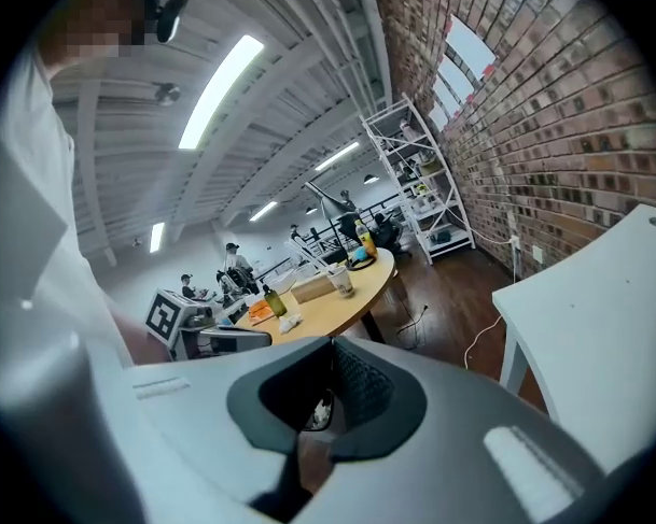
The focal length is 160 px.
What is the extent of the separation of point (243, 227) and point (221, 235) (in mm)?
738

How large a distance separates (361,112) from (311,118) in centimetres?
93.8

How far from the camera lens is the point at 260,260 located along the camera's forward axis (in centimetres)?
471.0

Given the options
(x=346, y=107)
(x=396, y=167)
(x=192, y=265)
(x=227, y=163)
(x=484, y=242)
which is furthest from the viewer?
(x=192, y=265)

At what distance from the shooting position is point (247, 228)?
4.80 m

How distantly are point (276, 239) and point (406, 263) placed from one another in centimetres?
373.9

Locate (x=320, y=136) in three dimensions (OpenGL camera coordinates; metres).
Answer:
(-0.164, 2.475, -2.702)

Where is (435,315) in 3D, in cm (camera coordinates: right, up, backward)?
(86.6, -44.2, -113.4)

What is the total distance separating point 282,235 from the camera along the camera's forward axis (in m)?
4.72

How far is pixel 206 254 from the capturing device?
4101 mm

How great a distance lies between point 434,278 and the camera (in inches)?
61.54

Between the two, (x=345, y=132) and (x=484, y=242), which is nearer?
(x=484, y=242)

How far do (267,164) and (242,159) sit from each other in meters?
0.62

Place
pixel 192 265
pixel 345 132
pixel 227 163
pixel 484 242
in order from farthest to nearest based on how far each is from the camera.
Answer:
pixel 192 265 > pixel 345 132 > pixel 227 163 > pixel 484 242

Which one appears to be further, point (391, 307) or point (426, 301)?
point (391, 307)

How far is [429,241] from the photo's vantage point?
1913 mm

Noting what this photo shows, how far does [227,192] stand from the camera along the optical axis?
360.3 centimetres

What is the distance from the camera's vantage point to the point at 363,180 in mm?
4076

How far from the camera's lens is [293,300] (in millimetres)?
830

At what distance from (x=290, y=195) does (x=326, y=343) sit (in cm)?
494.1

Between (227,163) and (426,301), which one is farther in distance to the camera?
(227,163)

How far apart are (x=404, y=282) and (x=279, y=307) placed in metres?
1.59

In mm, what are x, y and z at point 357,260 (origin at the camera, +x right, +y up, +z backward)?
(156, 6, -861)
